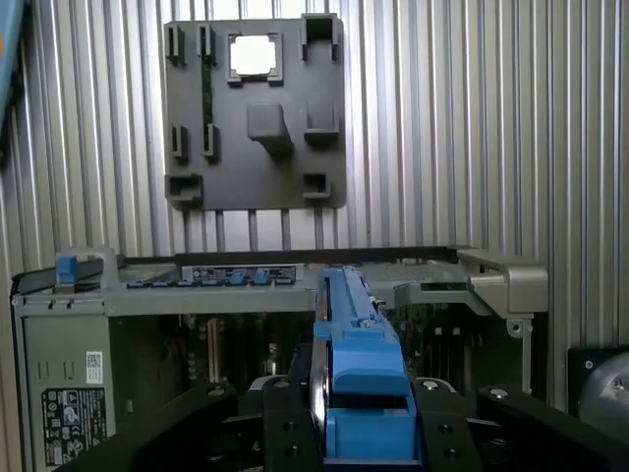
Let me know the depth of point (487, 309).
Approx. 30.8 centimetres.
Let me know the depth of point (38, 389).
Approx. 30.2 centimetres.
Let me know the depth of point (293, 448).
Approx. 7.6 centimetres.
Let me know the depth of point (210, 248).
Approx. 46.0 centimetres.
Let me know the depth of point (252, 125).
Approx. 31.0 centimetres.
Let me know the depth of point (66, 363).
Approx. 30.1 centimetres.
